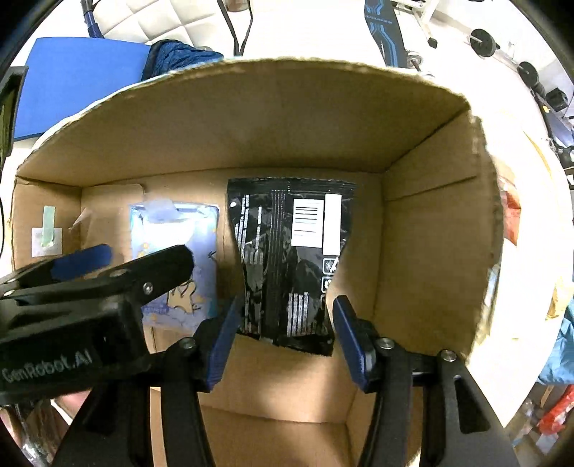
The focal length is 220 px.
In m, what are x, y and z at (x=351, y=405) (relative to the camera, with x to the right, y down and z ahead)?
(0.061, 0.148, 0.157)

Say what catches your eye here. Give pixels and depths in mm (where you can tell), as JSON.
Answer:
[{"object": "cardboard box", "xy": [294, 119]}, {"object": "black snack pouch", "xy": [291, 259], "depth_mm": 126}]

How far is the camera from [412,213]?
0.362 ft

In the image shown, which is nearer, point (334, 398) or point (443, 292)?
point (443, 292)

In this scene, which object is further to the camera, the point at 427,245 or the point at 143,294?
the point at 427,245

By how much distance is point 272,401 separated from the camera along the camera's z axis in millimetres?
158

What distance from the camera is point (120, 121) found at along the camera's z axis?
2.61 inches

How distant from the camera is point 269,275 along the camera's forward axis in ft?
0.42

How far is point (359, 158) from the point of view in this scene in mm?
126

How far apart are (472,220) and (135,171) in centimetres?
21.4

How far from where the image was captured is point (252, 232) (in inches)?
5.23

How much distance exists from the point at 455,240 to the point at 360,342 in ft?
0.19

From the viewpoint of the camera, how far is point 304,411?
6.23 inches

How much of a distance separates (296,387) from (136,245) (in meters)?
0.17

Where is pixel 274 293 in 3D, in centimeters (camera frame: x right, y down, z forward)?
(-0.6, 2.9, 12.5)

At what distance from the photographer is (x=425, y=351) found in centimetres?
8.7

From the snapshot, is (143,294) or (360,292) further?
(360,292)

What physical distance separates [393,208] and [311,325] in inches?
3.63
